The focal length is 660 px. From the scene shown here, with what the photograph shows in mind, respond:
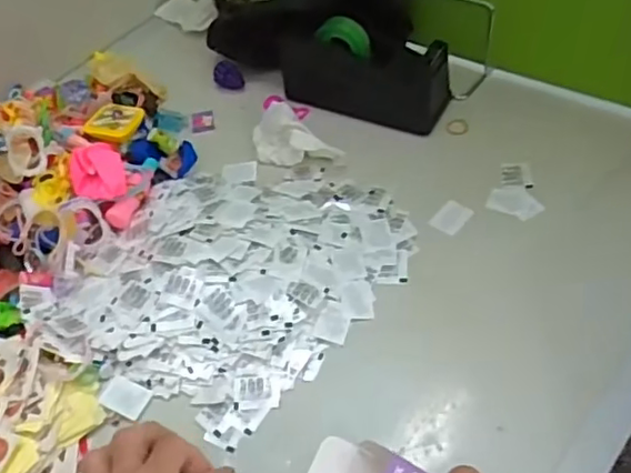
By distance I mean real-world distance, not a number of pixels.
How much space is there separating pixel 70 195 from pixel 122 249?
0.068 meters

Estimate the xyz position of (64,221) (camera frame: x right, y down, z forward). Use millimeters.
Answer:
(-200, -12, 515)

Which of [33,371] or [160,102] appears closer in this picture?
[33,371]

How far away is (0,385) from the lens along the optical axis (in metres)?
0.446

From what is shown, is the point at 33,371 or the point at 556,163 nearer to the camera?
the point at 33,371

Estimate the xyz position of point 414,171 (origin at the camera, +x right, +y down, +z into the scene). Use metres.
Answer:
(0.086, -0.056, 0.575)

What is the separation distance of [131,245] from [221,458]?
187 millimetres

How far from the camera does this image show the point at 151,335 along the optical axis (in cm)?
46.8

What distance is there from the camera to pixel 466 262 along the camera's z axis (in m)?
0.514

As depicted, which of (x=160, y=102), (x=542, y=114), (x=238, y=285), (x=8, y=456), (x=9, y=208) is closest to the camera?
(x=8, y=456)

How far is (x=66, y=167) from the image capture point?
1.757 feet

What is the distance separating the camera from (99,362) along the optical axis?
46.5cm

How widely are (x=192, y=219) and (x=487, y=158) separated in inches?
10.13

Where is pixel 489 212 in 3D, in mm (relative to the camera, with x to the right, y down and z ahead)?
(140, -19, 539)

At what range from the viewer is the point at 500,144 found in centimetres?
58.3

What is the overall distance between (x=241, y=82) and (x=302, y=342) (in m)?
0.307

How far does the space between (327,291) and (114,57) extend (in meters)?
0.395

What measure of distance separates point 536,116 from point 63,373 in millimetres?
448

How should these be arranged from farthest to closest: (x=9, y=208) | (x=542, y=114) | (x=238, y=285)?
1. (x=542, y=114)
2. (x=9, y=208)
3. (x=238, y=285)

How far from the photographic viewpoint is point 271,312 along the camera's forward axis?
470 mm

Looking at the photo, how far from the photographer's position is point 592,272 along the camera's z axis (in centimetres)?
49.9

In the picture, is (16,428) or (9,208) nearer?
(16,428)

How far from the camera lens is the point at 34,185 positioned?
54.3cm
